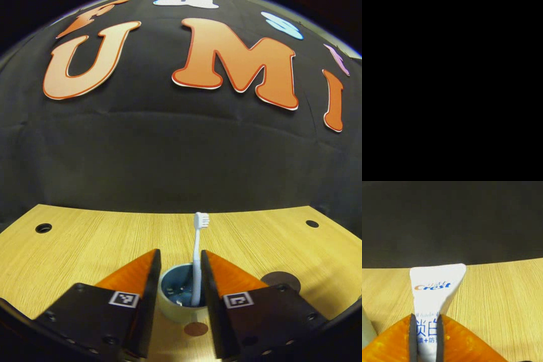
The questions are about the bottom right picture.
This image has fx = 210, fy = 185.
The distance between the camera and pixel x=438, y=248 comes out to 22.3 inches.
The nearer to the camera, of pixel x=406, y=224 and pixel x=403, y=311, is pixel x=403, y=311.
In this image, the depth of pixel x=466, y=334 is roughly 4.8 inches.
The depth of pixel x=431, y=188 is 17.8 inches.
The range from the camera to pixel x=523, y=349 is 11.8 inches.
